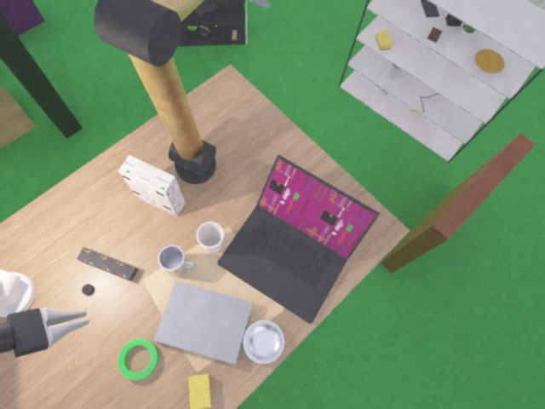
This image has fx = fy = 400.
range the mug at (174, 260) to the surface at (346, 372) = 4.0 feet
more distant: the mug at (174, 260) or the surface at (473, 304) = the surface at (473, 304)
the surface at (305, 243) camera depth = 4.4 feet
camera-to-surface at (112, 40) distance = 2.5 feet
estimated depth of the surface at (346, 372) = 6.6 feet
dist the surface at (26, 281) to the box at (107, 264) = 0.8 feet
